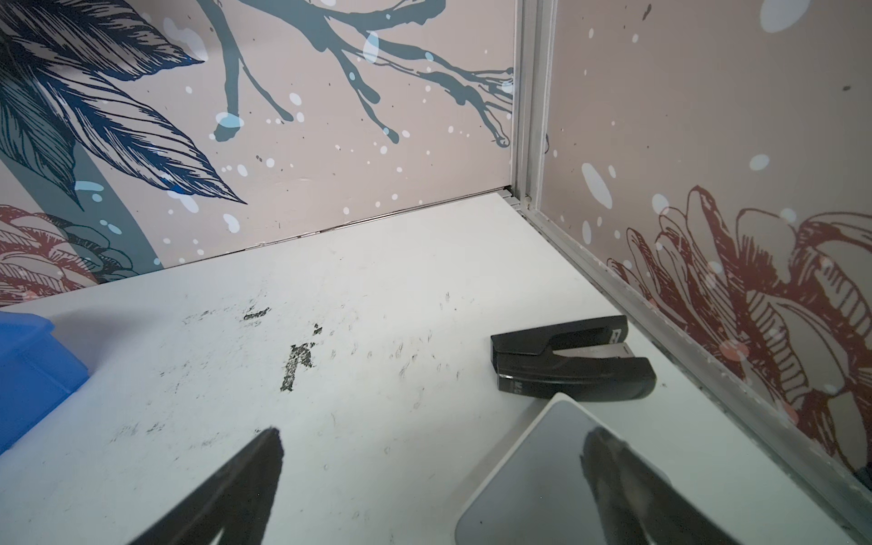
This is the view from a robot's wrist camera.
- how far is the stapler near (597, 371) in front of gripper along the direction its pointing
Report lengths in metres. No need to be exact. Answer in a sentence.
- The gripper's remaining advance to be level with the stapler near (597, 371) is 0.09 m.
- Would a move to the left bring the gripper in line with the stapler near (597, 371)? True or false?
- False
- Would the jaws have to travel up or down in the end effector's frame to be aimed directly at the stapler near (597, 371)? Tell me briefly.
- It's down.
